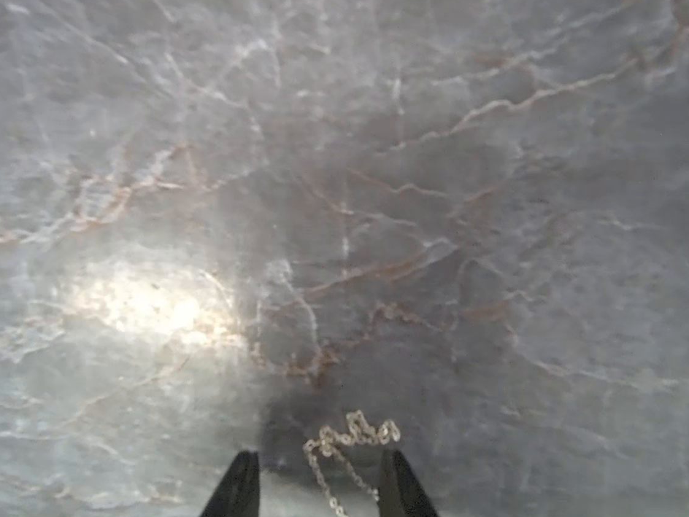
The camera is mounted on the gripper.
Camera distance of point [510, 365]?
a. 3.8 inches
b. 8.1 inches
a
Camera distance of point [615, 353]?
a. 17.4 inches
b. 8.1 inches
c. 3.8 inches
c
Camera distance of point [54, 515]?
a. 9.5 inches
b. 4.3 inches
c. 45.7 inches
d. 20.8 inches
b
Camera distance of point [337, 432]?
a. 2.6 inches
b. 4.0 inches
b
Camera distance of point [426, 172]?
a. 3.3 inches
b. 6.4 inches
a
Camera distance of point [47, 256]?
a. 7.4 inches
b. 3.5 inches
b
